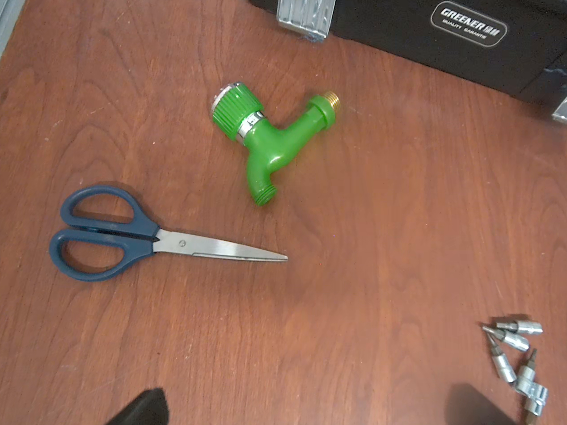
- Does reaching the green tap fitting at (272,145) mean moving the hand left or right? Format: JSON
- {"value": "left"}
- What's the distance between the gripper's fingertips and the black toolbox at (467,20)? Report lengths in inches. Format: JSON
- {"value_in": 11.0}
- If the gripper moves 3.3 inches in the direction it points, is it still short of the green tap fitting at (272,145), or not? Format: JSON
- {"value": true}
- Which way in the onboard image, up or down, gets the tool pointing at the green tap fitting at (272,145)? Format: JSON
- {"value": "up"}
